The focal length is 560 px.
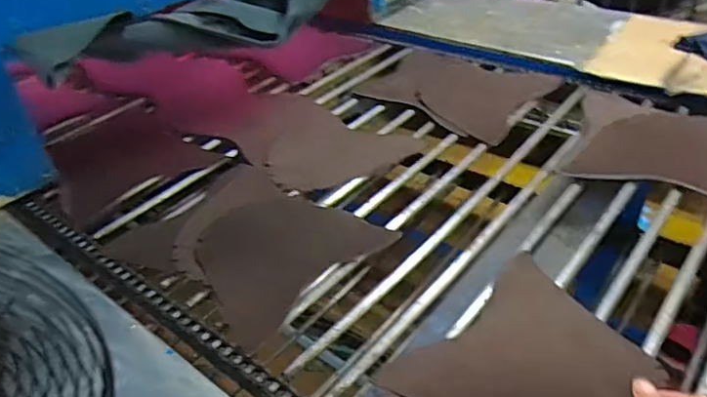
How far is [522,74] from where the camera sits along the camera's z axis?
3.597 feet

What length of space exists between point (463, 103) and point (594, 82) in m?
0.250

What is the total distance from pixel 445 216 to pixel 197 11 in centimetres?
54.2

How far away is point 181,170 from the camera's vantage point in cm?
96.3

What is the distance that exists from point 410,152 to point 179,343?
1.578 ft

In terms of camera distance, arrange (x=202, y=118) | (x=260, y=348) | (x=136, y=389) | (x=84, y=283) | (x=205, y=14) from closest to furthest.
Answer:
(x=136, y=389) < (x=260, y=348) < (x=84, y=283) < (x=205, y=14) < (x=202, y=118)

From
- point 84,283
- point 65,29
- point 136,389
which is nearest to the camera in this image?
point 136,389

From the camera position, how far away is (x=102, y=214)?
87.0cm

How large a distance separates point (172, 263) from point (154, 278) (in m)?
0.031

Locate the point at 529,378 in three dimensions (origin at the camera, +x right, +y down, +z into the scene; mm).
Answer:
(177, 182, 562)

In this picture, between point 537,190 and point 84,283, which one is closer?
point 84,283

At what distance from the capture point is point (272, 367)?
0.604 m

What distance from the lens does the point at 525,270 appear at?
678 mm

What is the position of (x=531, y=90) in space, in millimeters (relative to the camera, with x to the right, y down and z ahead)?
(334, -203, 1047)

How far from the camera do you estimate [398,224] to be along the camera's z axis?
77.9cm

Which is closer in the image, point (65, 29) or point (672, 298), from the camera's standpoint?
point (672, 298)

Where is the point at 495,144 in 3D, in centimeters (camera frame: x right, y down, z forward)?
(23.4, -8.9, 92.1)

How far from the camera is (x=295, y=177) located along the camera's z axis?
0.882 metres

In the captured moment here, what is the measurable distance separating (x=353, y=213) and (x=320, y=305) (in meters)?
0.174

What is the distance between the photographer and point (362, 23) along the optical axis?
51.93 inches

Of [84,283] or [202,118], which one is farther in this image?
[202,118]

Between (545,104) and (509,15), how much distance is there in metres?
0.413

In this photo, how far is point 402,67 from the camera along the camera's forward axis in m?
1.167
